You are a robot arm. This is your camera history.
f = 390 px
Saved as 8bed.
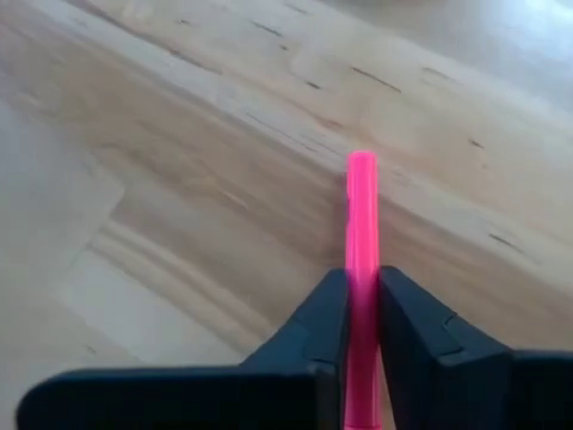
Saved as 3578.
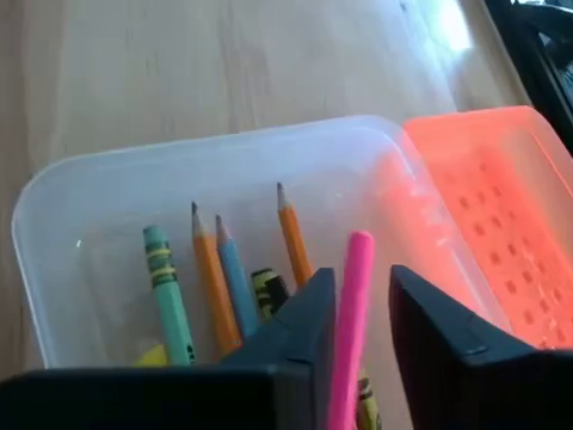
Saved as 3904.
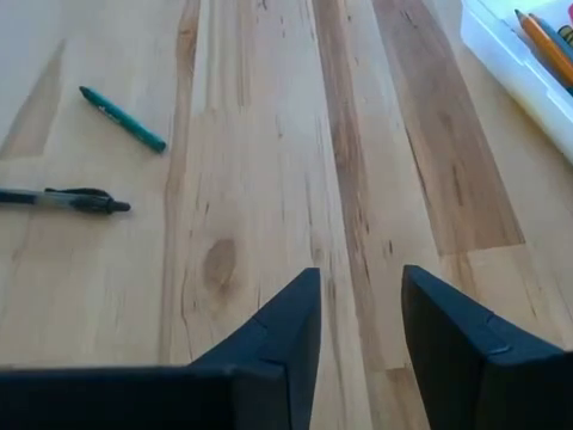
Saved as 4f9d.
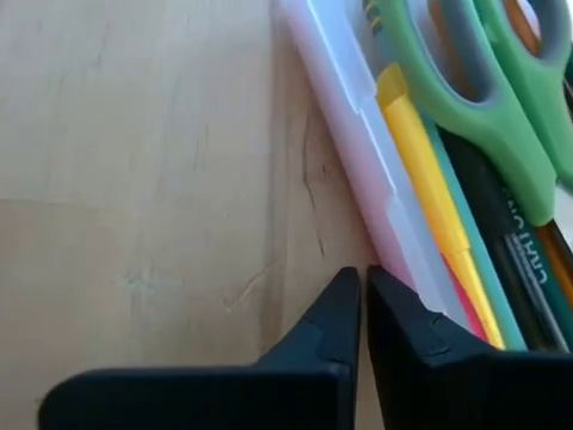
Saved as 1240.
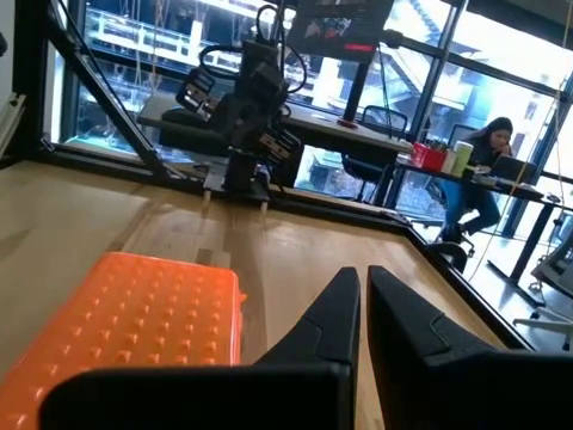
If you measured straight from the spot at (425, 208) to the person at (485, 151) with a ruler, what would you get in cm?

89.2

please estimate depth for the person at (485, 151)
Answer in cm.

295.2

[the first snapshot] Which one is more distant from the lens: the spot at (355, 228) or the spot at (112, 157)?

spot at (112, 157)

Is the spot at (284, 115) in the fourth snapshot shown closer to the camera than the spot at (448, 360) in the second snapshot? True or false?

False

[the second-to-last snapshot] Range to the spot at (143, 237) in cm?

10.7

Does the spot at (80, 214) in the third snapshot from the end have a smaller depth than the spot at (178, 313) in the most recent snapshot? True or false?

True

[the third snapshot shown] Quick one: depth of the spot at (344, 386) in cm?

16.5

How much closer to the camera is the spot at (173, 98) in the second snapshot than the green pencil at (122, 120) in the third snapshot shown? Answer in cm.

8.4

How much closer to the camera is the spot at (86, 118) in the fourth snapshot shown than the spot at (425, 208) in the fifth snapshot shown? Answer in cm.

358.0

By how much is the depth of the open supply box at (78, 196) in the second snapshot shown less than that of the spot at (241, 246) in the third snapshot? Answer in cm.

6.9

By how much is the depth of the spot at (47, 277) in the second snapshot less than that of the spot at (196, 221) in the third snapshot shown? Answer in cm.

9.0

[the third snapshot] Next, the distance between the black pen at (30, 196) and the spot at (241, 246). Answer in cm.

13.0

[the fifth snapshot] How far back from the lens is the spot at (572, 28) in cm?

337.8

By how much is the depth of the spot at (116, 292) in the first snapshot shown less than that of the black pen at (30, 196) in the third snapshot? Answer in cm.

11.0

